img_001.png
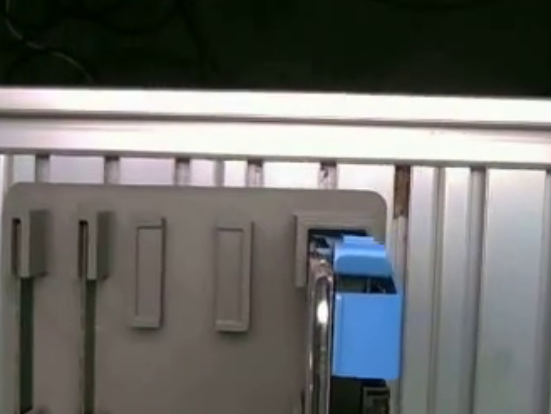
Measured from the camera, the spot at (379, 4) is 47 in away.
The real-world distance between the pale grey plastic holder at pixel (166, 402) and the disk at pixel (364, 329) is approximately 7 in.
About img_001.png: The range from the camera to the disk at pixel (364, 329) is 8 in.
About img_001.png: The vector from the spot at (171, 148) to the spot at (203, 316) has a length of 4 in.
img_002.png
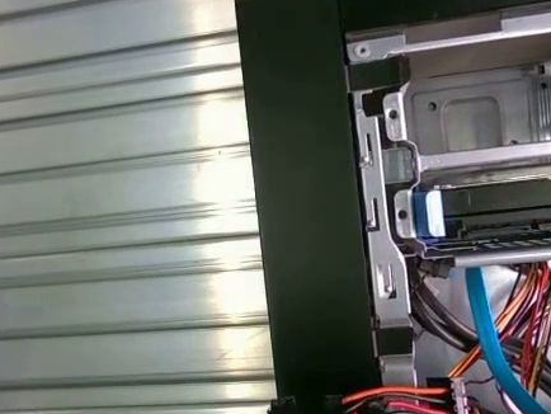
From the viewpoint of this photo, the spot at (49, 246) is 15 in away.
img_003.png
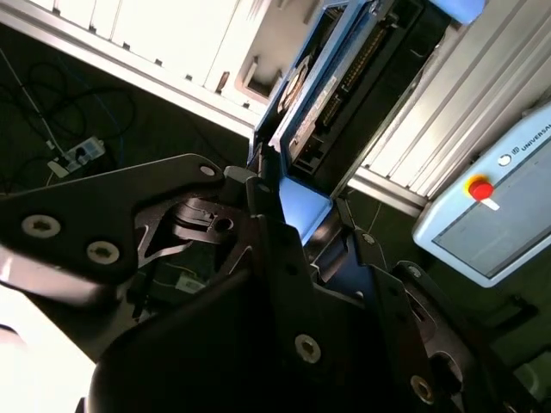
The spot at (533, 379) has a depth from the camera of 92 in.
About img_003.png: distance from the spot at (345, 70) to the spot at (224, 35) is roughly 13 in
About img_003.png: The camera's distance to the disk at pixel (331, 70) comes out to 5 in.
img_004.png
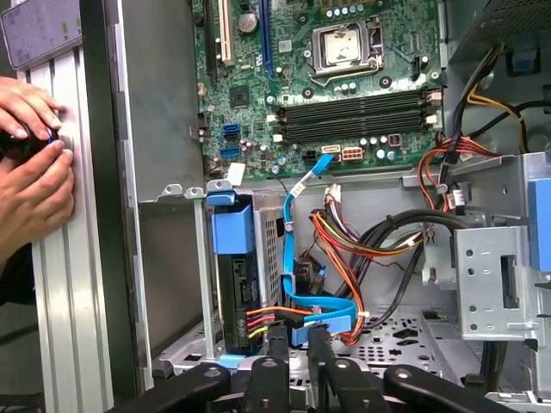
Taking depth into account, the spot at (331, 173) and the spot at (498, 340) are 8 in apart.
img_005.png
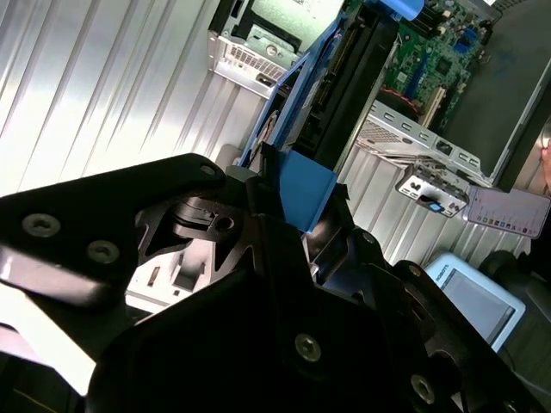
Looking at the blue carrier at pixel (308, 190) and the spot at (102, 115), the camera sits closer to the blue carrier at pixel (308, 190).
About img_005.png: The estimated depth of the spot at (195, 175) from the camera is 4 in.
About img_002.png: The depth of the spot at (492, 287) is 13 in.
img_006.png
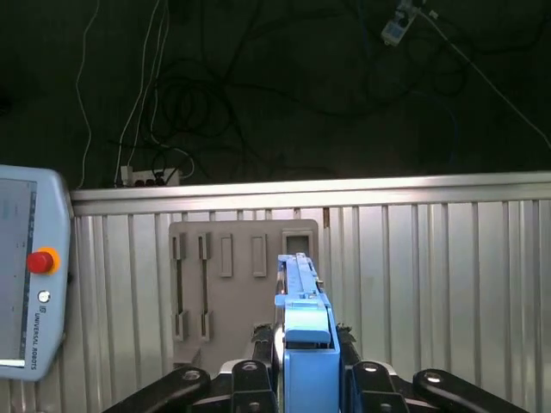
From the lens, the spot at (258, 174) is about 52 in away.
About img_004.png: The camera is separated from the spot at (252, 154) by 14 in.
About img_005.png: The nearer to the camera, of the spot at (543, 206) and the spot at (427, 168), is the spot at (427, 168).
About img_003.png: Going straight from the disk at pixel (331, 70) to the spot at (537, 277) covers 89 in.
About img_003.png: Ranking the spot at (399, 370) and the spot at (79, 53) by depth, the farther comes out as the spot at (79, 53).
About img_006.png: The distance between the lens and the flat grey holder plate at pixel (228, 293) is 19 in.
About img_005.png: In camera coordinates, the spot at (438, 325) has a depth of 4 in.
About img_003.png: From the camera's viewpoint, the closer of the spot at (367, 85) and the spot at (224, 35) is the spot at (367, 85).
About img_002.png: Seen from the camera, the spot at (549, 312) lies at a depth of 10 in.
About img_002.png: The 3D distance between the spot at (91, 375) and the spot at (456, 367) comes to 10 in.
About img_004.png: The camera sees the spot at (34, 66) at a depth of 18 in.
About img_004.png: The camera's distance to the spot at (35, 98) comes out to 16 in.
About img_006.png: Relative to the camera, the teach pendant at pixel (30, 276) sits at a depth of 18 in.
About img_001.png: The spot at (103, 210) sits 14 in from the camera.
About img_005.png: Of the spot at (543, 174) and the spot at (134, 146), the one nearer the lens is the spot at (134, 146).
